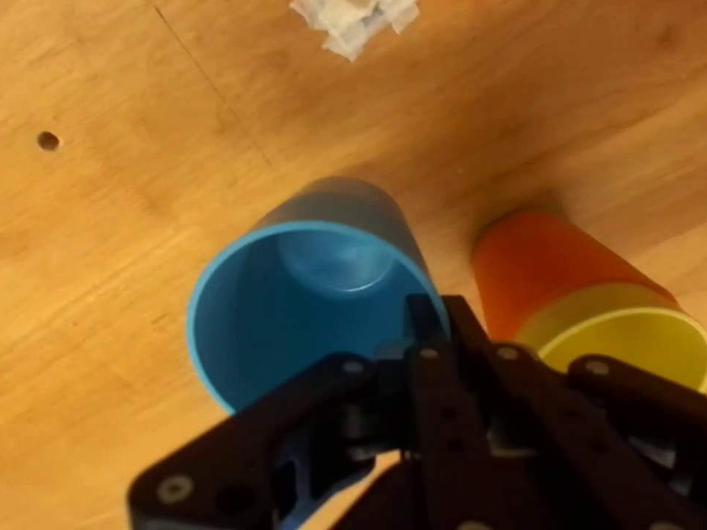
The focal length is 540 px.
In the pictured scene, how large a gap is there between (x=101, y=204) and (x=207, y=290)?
0.149 metres

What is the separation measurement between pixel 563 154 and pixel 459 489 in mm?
232

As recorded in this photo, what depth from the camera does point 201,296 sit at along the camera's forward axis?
0.487 feet

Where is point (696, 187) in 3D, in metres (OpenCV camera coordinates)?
(0.179, -0.041, 0.289)

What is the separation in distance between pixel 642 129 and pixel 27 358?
36.0 centimetres

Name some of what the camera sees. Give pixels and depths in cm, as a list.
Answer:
- red-orange cup (529,262): 24.0 cm
- yellow cup (632,338): 24.5 cm
- blue cup (297,324): 21.4 cm

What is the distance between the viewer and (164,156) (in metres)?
0.257

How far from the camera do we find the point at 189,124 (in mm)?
249

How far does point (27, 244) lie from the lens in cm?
27.6

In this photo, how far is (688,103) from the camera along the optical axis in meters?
0.264

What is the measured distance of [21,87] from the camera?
0.234m

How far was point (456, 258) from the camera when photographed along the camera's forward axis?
0.301 meters

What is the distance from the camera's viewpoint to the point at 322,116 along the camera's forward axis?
253mm

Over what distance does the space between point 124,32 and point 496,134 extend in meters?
0.174

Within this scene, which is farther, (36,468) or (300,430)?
(36,468)

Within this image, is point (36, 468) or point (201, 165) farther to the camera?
point (36, 468)

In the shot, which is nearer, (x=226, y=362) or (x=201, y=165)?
(x=226, y=362)

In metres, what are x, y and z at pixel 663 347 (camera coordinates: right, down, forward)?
(0.130, 0.035, 0.231)
